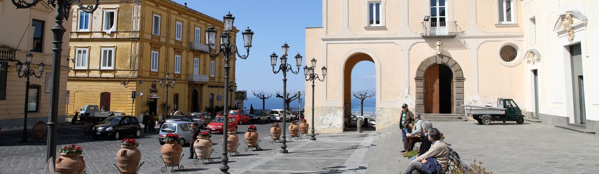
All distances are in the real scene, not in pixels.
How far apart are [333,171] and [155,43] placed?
2676cm

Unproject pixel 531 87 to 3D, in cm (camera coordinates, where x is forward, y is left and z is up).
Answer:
(1941, -1215, -5)

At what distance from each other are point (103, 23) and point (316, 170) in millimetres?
27632

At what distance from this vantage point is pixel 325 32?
22531 mm

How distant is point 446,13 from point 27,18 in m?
24.2

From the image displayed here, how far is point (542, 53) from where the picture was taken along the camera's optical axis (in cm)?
1769

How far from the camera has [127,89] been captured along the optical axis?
97.9 feet

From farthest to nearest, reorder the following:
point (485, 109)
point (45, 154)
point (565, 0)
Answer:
point (485, 109) → point (565, 0) → point (45, 154)

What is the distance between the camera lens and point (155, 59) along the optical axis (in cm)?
3216

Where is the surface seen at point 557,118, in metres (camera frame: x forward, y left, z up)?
(15.85, -11.04, -1.34)

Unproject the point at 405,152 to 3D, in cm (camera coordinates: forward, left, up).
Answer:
(1031, -295, -184)

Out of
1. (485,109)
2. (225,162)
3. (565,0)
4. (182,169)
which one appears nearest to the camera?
(225,162)

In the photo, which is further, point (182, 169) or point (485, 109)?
point (485, 109)

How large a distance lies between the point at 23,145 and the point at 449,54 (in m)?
21.1

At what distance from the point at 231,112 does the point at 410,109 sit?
16.1 m

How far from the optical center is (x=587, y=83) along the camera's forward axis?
13.4 metres

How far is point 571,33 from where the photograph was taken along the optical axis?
46.9 ft

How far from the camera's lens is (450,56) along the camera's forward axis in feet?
70.1

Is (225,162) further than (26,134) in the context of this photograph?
No

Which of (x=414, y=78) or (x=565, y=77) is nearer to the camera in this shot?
(x=565, y=77)

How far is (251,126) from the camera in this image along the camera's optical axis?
1463cm

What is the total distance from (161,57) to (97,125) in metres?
15.8

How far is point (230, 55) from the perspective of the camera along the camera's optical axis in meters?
9.86
